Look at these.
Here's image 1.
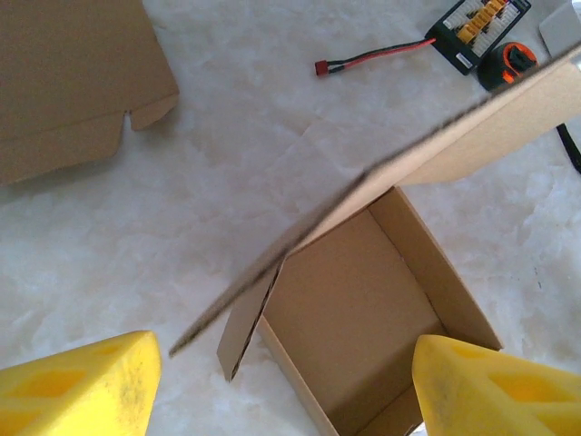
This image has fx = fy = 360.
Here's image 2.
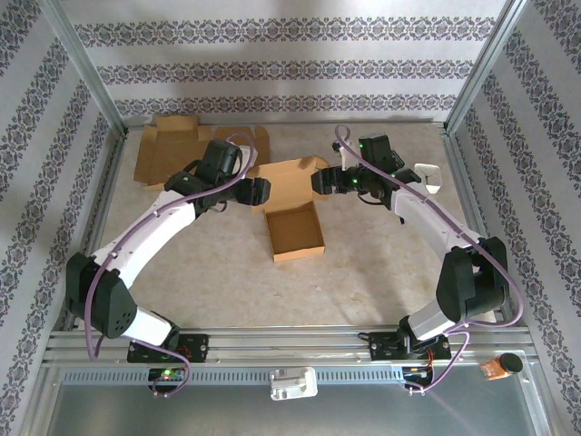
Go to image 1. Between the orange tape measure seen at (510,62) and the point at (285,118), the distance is 25.4 centimeters.
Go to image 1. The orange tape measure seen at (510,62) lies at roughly 37.8 centimeters from the camera.
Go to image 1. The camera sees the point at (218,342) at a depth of 27.8 centimeters.
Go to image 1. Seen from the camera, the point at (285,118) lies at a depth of 34.0 centimeters.
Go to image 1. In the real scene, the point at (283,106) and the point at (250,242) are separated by 13.7 centimeters, point to point.
